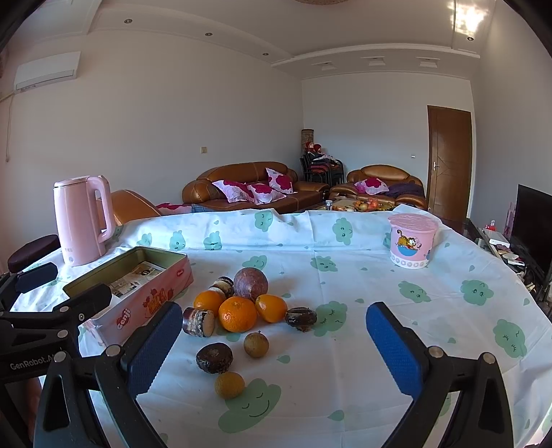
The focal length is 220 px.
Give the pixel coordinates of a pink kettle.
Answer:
(82, 220)

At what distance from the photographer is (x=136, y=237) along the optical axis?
48.7 centimetres

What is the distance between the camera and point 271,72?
135.59 inches

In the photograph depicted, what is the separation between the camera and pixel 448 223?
10.255 feet

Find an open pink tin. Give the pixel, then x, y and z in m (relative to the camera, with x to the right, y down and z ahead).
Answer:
(141, 297), at (-0.178, 0.095, 0.242)

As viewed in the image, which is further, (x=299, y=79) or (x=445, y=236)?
(x=299, y=79)

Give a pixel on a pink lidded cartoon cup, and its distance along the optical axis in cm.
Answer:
(412, 241), 33.8 cm

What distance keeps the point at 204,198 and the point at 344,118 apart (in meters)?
3.203

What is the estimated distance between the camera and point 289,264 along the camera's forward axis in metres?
0.395

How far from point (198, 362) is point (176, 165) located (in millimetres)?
2658

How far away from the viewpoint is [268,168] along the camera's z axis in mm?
3302

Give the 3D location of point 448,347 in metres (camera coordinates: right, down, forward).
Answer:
(0.206, 0.140, 0.170)

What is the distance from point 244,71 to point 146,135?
6.581 ft

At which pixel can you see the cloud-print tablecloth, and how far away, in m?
[379, 279], 0.331 m

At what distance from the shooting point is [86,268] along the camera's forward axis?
0.374 meters

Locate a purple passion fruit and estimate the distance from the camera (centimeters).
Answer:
[250, 284], 27.4 centimeters

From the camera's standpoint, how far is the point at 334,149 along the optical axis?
4.178 meters

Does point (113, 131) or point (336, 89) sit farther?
point (336, 89)

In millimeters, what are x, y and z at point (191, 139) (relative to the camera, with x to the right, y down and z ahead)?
(-1063, -1089, 2531)

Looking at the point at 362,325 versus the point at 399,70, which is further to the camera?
the point at 399,70

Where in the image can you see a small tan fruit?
[256,344]

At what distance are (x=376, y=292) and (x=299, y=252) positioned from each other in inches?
7.22

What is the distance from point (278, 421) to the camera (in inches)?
4.97
